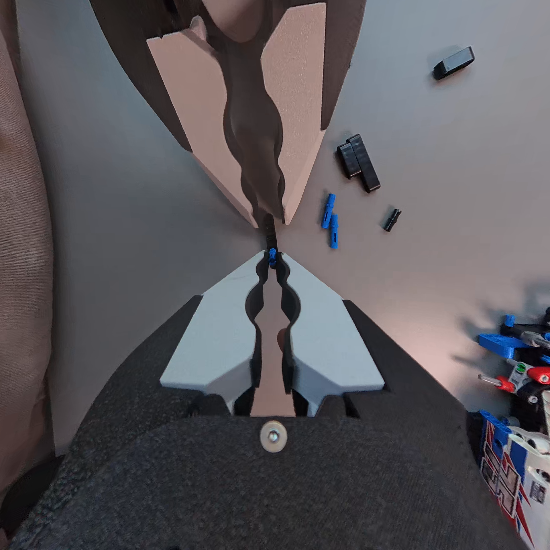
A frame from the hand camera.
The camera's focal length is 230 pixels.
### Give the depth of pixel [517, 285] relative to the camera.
17.3 cm

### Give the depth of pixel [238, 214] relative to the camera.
16.8 cm

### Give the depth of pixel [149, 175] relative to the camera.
16.4 cm

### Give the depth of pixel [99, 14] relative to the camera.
8.0 cm

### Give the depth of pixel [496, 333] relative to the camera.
17.8 cm

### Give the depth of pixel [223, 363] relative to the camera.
6.9 cm

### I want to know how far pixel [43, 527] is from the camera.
4.1 cm

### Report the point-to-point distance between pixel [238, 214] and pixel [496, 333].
21.7 cm

